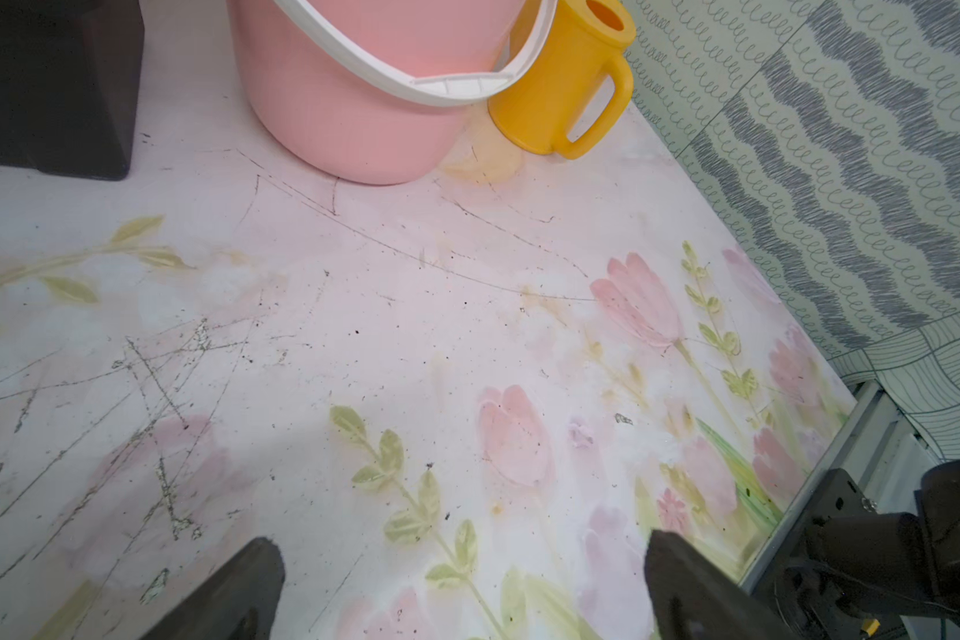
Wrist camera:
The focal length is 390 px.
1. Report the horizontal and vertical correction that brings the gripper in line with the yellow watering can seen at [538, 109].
Correction is 0.073 metres right and 0.103 metres up.
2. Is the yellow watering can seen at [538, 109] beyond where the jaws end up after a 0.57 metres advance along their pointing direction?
No.
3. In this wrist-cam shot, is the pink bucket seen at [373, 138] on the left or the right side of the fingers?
It's left for the pink bucket seen at [373, 138].
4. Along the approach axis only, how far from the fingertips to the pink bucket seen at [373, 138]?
About 0.223 metres along the axis.
